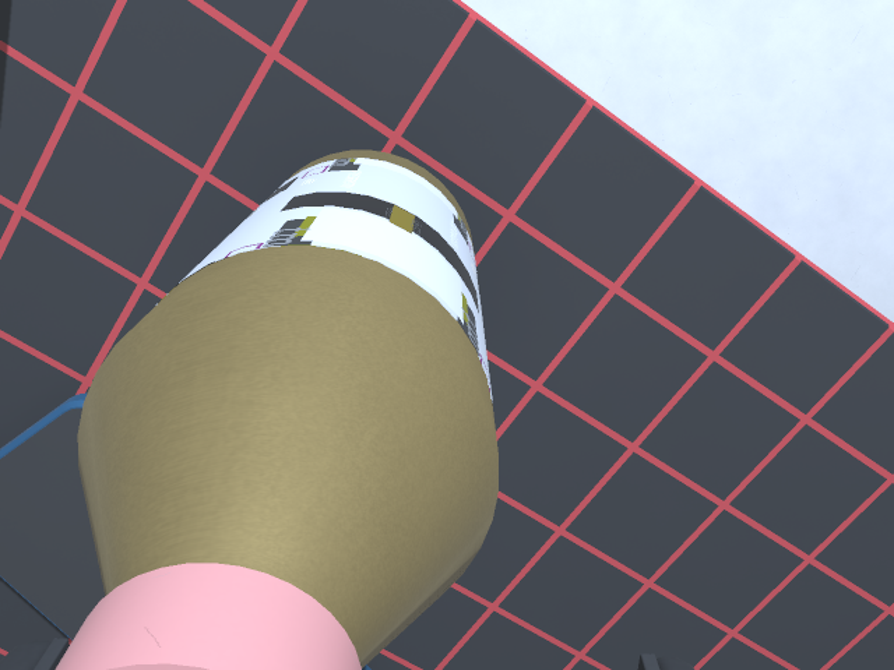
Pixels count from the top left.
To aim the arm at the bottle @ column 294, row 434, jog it 0.6 centimeters left and 3.2 centimeters up.
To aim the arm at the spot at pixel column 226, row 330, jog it 1.7 centimeters left and 4.0 centimeters up.
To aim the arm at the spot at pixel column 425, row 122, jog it 0.5 centimeters right and 5.3 centimeters up.
